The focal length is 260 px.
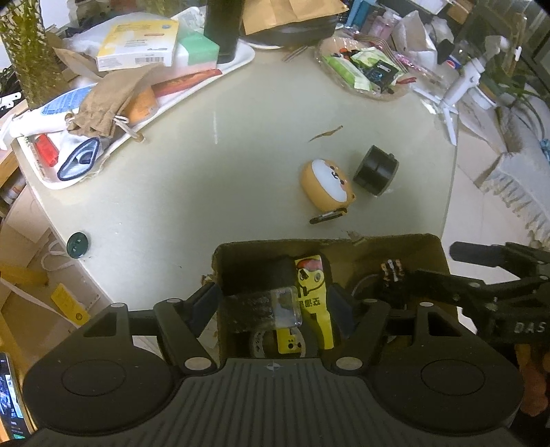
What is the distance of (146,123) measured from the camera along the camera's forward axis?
285 millimetres

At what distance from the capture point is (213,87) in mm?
363

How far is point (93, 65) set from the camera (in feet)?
0.767

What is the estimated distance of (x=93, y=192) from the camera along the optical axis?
25.7 centimetres

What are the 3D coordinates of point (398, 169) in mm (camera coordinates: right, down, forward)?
(206, -98, 375)

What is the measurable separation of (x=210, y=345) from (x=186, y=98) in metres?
0.344

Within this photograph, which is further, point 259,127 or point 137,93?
point 259,127

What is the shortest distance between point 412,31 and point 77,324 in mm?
1229

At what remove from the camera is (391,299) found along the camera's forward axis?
8.46 inches

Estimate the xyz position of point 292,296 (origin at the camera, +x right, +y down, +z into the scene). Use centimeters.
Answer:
(1.6, 5.5, 20.4)

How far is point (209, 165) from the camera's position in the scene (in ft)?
0.996

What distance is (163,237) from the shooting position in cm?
25.8

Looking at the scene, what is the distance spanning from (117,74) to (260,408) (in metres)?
0.364

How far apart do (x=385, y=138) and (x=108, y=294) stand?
470mm

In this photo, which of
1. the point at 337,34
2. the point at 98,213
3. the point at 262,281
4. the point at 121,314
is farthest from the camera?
the point at 337,34

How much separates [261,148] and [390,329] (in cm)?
28.9

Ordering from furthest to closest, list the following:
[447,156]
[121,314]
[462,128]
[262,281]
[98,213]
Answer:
1. [462,128]
2. [447,156]
3. [98,213]
4. [262,281]
5. [121,314]

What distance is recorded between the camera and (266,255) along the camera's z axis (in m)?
0.212

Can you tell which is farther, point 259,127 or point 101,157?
point 259,127

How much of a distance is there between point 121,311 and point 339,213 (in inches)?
9.75

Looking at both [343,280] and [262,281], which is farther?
[343,280]

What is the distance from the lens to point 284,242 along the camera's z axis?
201mm

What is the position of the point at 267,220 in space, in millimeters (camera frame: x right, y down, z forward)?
(-6, -9, 291)
